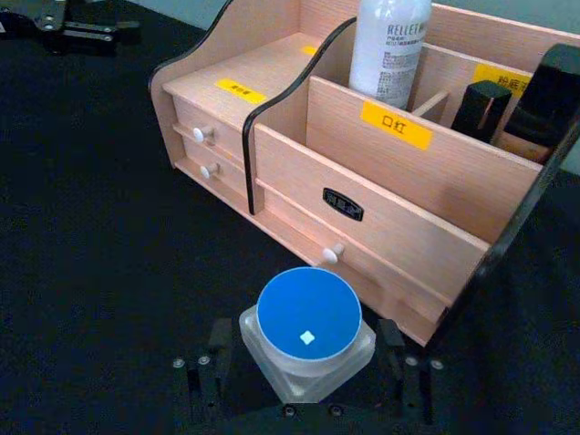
1. Estimate how far the white bottle located at column 390, row 39 lies from the yellow label located at column 397, row 124 in the physical scene.
Approx. 5.1 cm.
2. Estimate how far the point at column 234, row 299 lies from the small dark plate located at column 344, row 204 in the physical scene.
Approx. 10.2 cm.
3. Estimate how far the point at column 438, row 305 lies from the point at column 402, row 151 in the physical scene.
Approx. 10.0 cm.
4. Estimate how far the point at column 567, row 132 lies from the point at column 555, row 355 in the physical scene.
Approx. 13.8 cm.
5. Estimate how far the point at column 546, row 375 lies from the point at column 26, row 86 in the physical scene.
Approx. 62.1 cm.
